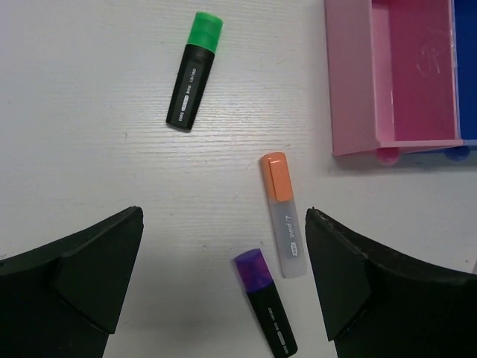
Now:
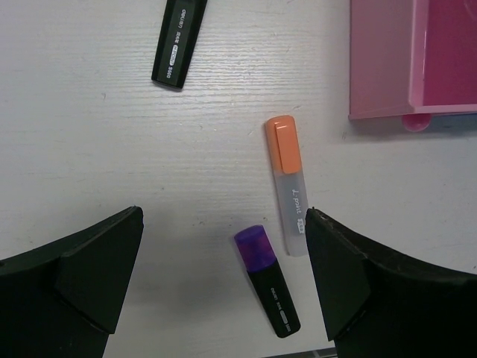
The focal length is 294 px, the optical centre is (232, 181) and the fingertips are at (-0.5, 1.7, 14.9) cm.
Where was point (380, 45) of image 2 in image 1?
[353, 95]
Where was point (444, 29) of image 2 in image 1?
[405, 85]
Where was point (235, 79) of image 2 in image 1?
[235, 122]
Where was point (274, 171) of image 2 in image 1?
[269, 199]
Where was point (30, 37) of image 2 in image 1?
[69, 89]
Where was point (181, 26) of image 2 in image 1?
[192, 80]
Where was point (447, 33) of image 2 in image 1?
[407, 88]
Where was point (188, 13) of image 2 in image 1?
[198, 71]
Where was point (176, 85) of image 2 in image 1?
[186, 126]
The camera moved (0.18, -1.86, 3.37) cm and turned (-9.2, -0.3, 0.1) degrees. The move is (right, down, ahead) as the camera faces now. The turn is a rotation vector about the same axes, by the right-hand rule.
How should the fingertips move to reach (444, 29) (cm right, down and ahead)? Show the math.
In image 1: (405, 85)
Lens distortion: small
With the camera's turn undone = (405, 85) rotated by (9.2, 0.3, -0.1) degrees = (419, 29)
Parallax in x = 419 - 444 = -25 px
Pixels from centre = 419 - 232 = 187 px
Depth = (focal length * move right - pixels from centre * move ahead) / parallax = (294 * 0.18 - 187 * 3.37) / (-25) = (52.92 - 630.19) / (-25) = -577.27 / (-25) = 23.1 cm
Right of the camera: about 16.9 cm
Down from the camera: about -12.1 cm
Offset = (right, down, depth) - fingertips = (16.9, -12.1, 23.1) - (-0.5, 1.7, 14.9) = (17.4, -13.8, 8.2) cm
Would closing now pinch that exact spot? no
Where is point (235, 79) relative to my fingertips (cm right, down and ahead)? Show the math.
In image 1: (235, 122)
Lens distortion: small
With the camera's turn undone = (235, 122) rotated by (9.2, 0.3, -0.1) degrees = (237, 71)
Parallax in y = 71 - 79 = -8 px, too small to triangulate
Depth: about 23.0 cm
Right of the camera = (x - centre x) * depth / focal length = (235 - 232) * 23.0 / 294 = 0.2 cm
Down from the camera = (y - centre y) * depth / focal length = (79 - 181) * 23.0 / 294 = -8.0 cm
Offset = (right, down, depth) - fingertips = (0.2, -8.0, 23.0) - (-0.5, 1.7, 14.9) = (0.7, -9.7, 8.1) cm
Would closing now pinch that exact spot? no
